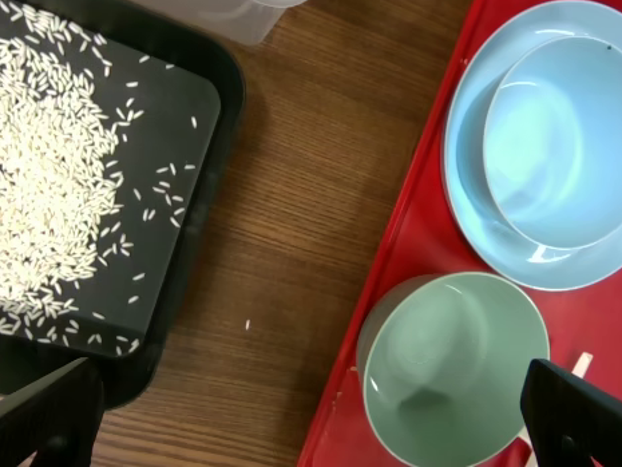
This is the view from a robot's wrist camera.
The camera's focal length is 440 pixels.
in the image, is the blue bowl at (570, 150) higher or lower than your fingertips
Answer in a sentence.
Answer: In the image, the blue bowl at (570, 150) appears higher than the fingertips.
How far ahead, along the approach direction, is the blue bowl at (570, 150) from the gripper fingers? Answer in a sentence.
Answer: To be level with the blue bowl at (570, 150), the gripper must still advance 21.5 cm.
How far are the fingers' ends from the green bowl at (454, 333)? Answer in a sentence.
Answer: From the end effector fingertips to the green bowl at (454, 333) it is 22.2 cm.
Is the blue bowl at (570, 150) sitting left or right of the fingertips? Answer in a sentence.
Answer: Measured against the claw, the blue bowl at (570, 150) lies right.
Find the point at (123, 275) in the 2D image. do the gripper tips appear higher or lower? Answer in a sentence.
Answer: The gripper tips are lower in the 2D image.
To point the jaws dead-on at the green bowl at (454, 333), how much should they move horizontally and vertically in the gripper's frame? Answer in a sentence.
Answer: In the end effector's frame, pointing the fingers straight at the green bowl at (454, 333) calls for a shift of 9.3 cm right and 12.1 cm down.
